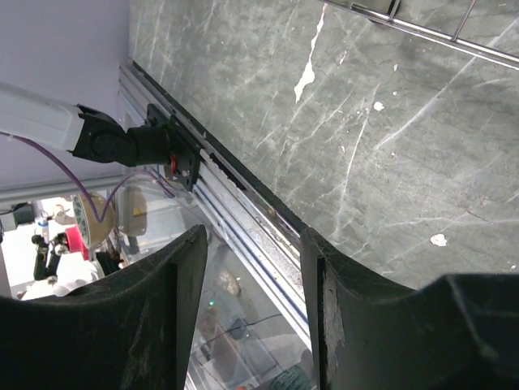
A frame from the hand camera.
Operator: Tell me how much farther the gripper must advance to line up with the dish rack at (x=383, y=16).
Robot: 16.0 centimeters
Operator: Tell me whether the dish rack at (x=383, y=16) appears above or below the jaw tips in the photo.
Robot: above
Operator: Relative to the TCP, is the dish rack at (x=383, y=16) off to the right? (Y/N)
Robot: Y
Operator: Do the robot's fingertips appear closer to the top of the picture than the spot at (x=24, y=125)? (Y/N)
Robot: N
